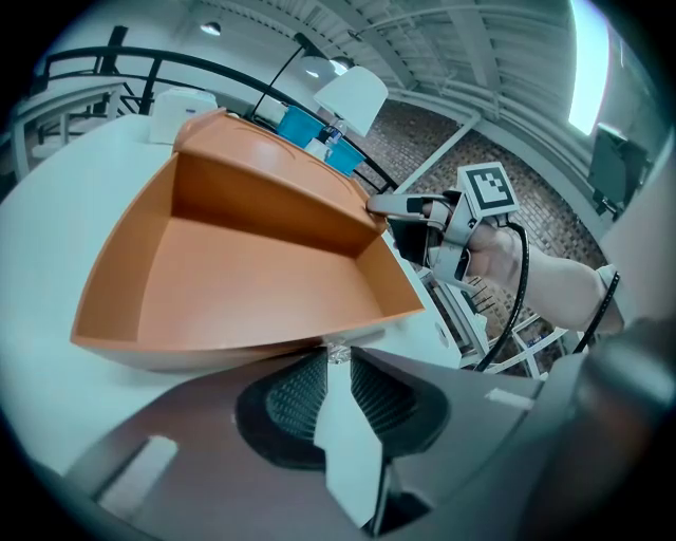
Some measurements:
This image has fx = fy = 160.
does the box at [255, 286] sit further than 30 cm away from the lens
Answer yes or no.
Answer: no
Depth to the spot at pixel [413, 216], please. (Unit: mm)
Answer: Roughly 192 mm from the viewpoint.
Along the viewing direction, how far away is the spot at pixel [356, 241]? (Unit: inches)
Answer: Somewhere near 9.1 in.
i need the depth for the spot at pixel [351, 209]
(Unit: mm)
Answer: About 194 mm.
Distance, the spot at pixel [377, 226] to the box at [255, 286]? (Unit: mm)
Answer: roughly 177 mm
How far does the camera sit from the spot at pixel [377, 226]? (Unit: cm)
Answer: Depth: 22.3 cm.
